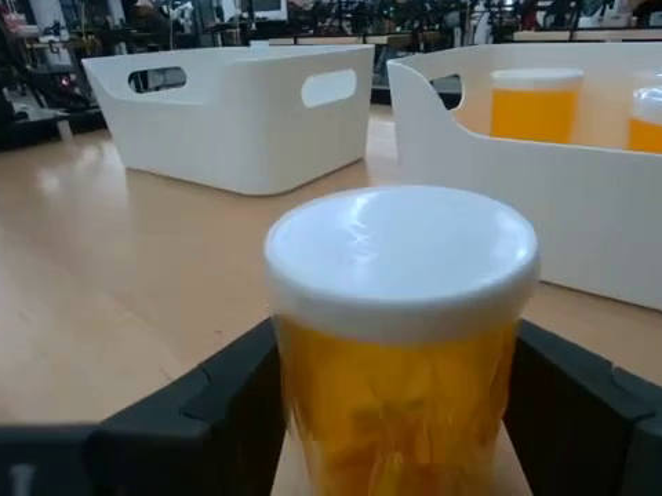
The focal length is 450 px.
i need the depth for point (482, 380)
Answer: 72 mm
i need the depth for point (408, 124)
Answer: 182 mm
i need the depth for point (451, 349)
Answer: 65 mm
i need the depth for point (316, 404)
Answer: 76 mm
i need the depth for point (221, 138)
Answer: 280 mm
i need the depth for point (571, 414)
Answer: 67 mm
